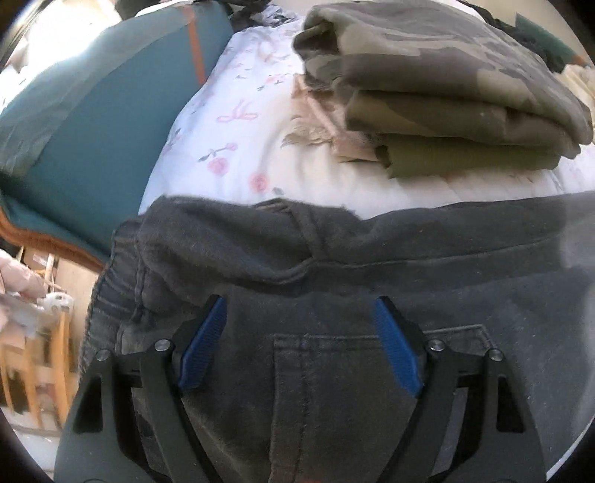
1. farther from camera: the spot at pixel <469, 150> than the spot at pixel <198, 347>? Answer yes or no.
Yes.
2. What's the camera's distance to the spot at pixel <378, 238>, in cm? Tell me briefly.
About 10.6 cm.
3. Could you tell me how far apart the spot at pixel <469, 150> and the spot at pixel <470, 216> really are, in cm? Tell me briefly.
My estimate is 6.8 cm.
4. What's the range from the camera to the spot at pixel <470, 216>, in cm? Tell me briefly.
10.3 cm or so.
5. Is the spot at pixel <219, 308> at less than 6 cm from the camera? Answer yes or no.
No.
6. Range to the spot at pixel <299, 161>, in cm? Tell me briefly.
Somewhere near 15.2 cm.
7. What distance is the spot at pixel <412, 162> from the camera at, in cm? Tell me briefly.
That's 13.5 cm.
